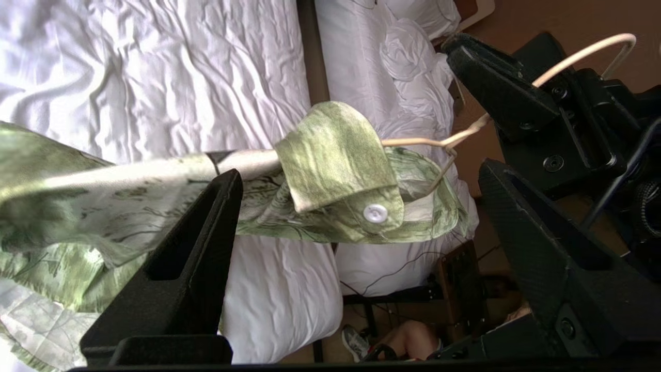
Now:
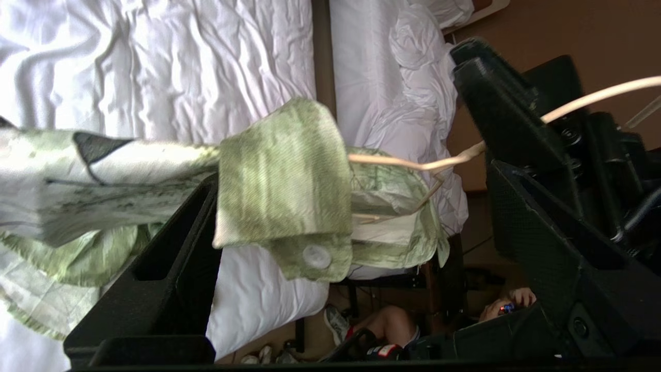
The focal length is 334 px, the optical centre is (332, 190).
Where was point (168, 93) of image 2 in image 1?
[164, 122]
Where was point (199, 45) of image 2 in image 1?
[192, 73]
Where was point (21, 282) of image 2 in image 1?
[25, 320]
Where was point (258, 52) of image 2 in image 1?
[251, 77]
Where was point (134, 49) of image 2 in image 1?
[127, 83]
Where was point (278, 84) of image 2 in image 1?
[273, 105]
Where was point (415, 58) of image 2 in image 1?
[408, 70]
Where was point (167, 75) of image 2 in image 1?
[162, 105]
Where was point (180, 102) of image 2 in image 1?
[176, 130]
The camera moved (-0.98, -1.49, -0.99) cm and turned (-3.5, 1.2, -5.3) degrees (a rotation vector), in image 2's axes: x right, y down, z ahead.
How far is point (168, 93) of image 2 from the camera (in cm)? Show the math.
In image 1: (164, 122)
Lens distortion: small
Corrected for the turn = (164, 122) rotated by (3.5, -1.2, 5.3) degrees = (161, 84)
Parallax in y = 84 − 93 = -9 px, too small to triangulate
Depth ≈ 63.4 cm
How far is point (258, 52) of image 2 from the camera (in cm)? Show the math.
In image 1: (251, 77)
Lens distortion: small
Corrected for the turn = (251, 77) rotated by (3.5, -1.2, 5.3) degrees = (254, 46)
Parallax in y = 46 − 52 = -6 px, too small to triangulate
Depth ≈ 84.6 cm
